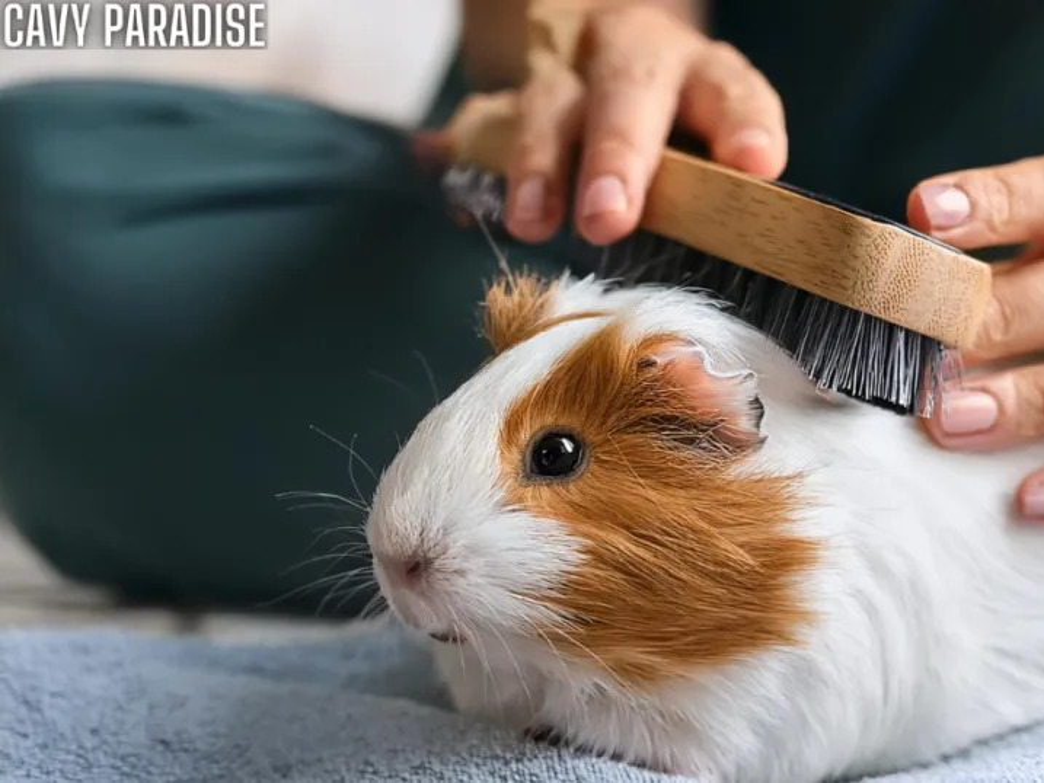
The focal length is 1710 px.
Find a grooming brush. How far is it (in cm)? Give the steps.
Position in the image: (762, 256)
Opposite edges: (453, 118), (964, 347)
Apparent span = √((964 − 453)² + (347 − 118)²) = 560 px
Physical span ≈ 13.0 cm
Depth = focal length × physical span ÷ apparent span = 1710 × 13.0 ÷ 560 = 39.7 cm
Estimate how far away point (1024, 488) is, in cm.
45.8
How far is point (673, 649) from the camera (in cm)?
39.4
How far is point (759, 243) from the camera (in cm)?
39.9
